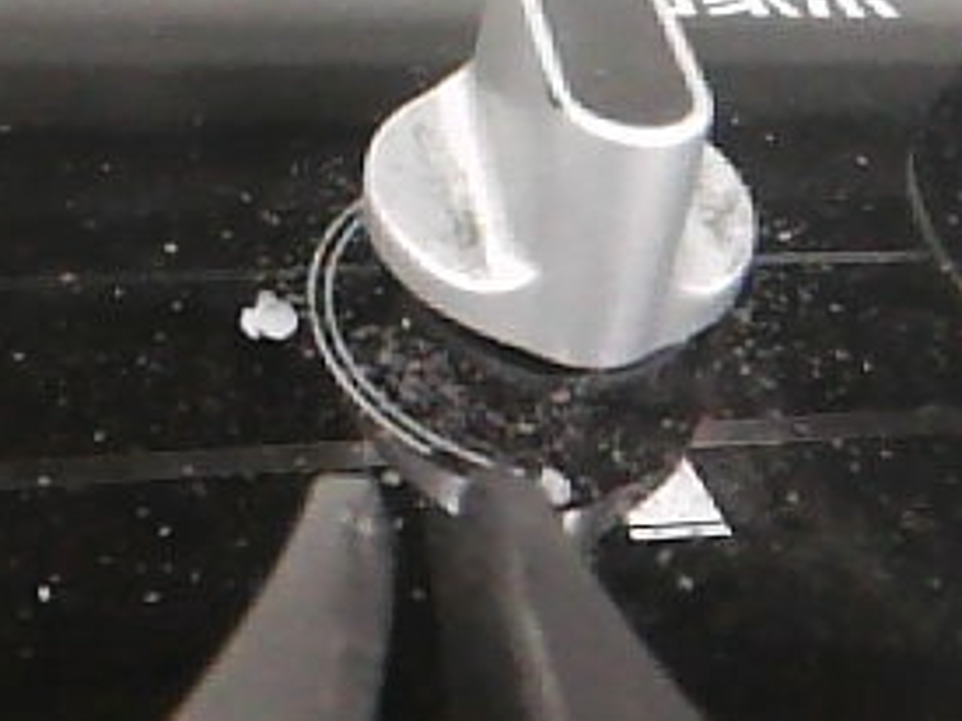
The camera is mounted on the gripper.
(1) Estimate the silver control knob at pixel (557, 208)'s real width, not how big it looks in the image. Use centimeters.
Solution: 3.8
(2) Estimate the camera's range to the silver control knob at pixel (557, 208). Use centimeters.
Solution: 16.8
